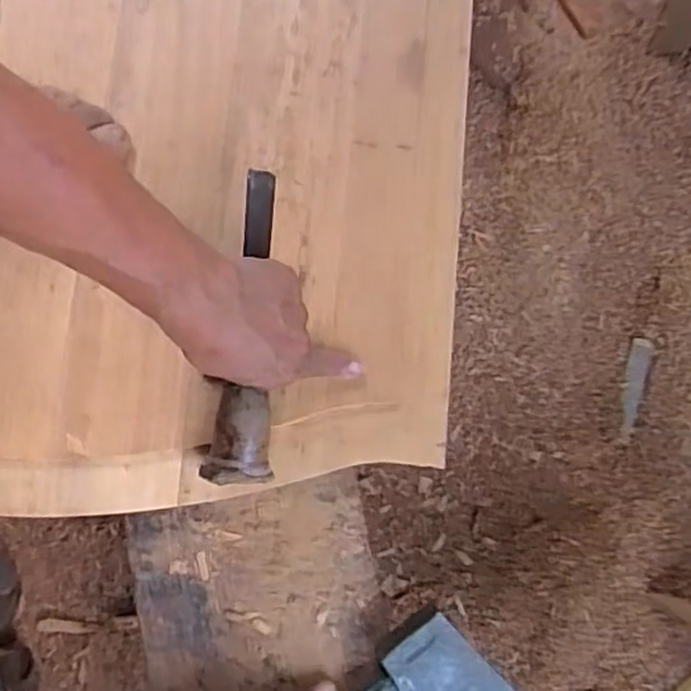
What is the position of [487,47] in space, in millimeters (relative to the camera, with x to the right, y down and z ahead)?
(155, -325, 797)

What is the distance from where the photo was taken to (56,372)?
571 millimetres

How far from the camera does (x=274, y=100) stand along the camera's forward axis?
62.4 centimetres

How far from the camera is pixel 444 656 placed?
1.753 ft

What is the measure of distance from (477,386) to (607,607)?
11.76 inches

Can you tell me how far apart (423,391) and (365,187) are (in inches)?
6.98

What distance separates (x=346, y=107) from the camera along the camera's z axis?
628 mm

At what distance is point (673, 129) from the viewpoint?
78.5 centimetres

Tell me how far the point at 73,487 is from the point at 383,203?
1.098 feet

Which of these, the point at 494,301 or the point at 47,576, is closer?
the point at 494,301

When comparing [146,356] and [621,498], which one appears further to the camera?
[621,498]

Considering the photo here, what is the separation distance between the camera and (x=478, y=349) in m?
0.799

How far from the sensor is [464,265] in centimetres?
79.5

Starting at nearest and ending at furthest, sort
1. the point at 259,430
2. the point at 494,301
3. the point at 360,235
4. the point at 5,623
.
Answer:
the point at 259,430 → the point at 360,235 → the point at 494,301 → the point at 5,623

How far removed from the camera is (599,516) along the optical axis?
826 millimetres

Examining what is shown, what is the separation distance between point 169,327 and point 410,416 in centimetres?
22.6

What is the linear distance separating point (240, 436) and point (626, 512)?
517mm

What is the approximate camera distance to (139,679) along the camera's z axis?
1089 millimetres

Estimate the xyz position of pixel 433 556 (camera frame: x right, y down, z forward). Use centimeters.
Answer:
(9.9, 24.0, 82.8)

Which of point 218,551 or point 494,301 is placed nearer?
point 218,551

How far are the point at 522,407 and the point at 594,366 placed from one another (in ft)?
0.302

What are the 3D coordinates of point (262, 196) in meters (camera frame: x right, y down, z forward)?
(-0.062, -0.112, 0.548)

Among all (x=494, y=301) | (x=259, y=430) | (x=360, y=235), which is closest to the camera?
(x=259, y=430)
